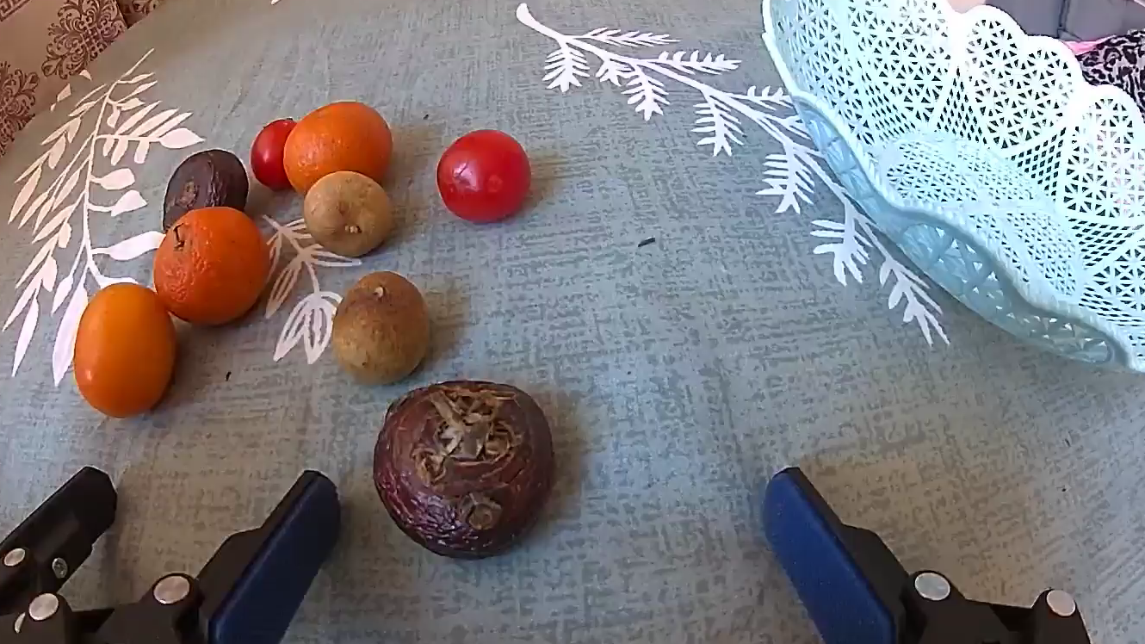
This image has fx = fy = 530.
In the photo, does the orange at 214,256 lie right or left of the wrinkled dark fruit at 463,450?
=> left
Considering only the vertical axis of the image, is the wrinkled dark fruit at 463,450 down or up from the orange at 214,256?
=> down
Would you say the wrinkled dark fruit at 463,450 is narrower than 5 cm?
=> yes
